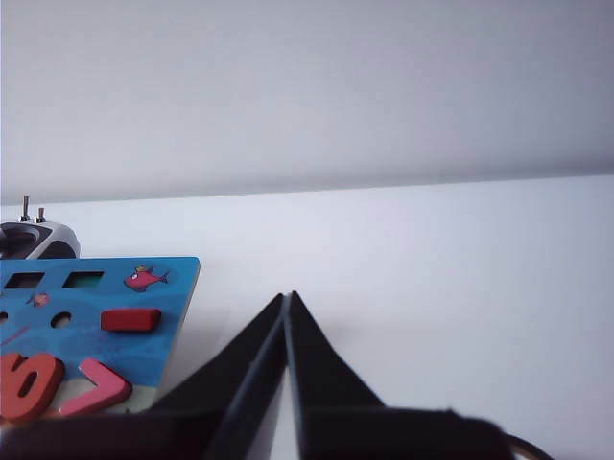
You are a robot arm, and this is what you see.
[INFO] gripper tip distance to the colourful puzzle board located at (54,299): 9 in
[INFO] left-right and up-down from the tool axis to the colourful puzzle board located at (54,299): left 6 in and down 3 in
